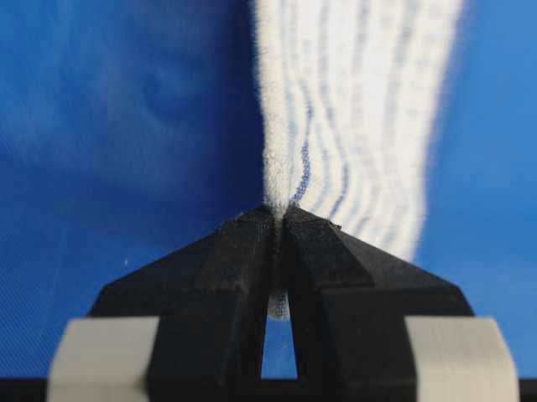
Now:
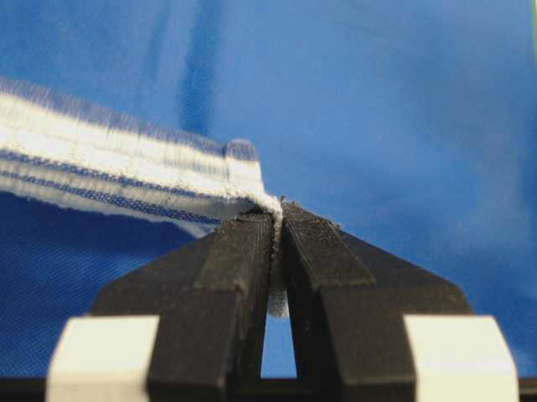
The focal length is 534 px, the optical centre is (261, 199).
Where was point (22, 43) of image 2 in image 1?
out of view
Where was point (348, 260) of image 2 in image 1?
on the gripper
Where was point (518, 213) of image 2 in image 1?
out of view
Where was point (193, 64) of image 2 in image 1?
out of view
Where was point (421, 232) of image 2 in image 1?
out of view
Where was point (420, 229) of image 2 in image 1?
out of view
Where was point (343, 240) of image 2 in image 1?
on the gripper
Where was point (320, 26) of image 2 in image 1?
out of view
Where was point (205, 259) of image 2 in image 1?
on the gripper
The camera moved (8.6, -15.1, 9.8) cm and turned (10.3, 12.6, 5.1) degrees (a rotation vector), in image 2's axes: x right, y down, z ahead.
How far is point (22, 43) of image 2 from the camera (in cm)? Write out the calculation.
Same point in image 1: out of view, so can't triangulate
Depth by eye ≈ 24.3 cm
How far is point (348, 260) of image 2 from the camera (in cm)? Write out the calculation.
Same point in image 1: it moves with the camera, so can't triangulate
Depth by eye ≈ 9.5 cm
